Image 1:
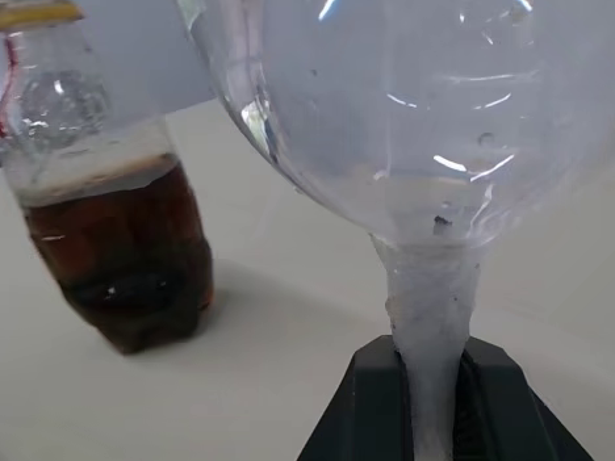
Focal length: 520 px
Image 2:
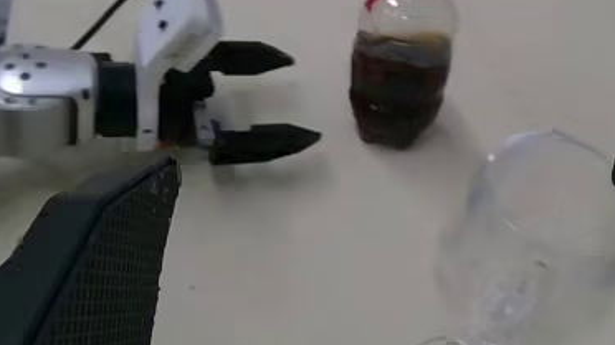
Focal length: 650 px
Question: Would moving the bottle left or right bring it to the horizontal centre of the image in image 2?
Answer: left

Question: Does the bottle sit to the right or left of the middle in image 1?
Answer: left

